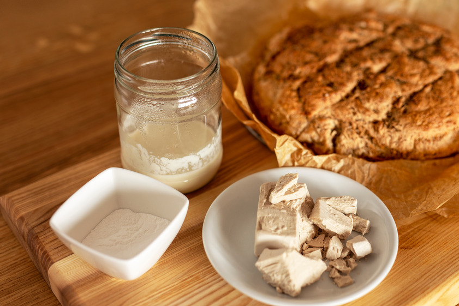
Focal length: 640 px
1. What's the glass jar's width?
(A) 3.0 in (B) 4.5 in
A
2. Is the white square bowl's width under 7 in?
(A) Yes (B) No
A
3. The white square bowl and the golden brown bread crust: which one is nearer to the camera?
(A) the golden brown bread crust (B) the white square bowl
B
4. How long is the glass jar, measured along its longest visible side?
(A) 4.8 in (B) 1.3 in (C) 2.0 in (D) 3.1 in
A
